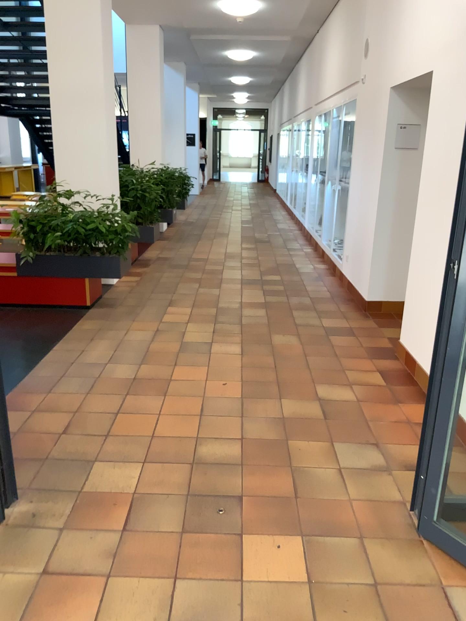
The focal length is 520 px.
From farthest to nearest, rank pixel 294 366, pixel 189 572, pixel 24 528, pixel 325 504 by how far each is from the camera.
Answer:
pixel 294 366 → pixel 325 504 → pixel 24 528 → pixel 189 572

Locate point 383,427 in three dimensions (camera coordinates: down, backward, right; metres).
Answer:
(0.73, -3.08, 0.90)

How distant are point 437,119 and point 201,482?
2.75m

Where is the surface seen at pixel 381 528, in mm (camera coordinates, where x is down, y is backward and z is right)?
(977, -2252, 646)

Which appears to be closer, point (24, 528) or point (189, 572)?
point (189, 572)

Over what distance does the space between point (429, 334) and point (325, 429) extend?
1077 millimetres

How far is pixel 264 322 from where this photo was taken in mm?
4867

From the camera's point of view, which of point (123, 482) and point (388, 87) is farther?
point (388, 87)

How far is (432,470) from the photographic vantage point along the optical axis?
2.10m

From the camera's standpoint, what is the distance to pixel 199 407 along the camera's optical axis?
3271 mm

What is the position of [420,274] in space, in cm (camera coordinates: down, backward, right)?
(-21, -371, 134)

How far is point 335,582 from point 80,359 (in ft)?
8.54

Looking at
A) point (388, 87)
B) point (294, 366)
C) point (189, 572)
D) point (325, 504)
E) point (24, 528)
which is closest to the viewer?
point (189, 572)

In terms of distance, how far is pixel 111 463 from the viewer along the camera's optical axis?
8.73 feet

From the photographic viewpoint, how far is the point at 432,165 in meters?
3.56

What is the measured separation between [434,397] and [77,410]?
6.82 ft

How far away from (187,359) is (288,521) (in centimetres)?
191

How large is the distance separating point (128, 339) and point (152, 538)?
2.39m

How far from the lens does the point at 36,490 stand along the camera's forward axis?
2438 mm

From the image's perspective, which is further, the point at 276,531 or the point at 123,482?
the point at 123,482

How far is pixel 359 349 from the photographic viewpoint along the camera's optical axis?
4270 mm

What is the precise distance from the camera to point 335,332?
465 centimetres

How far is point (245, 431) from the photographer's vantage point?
3.00 meters
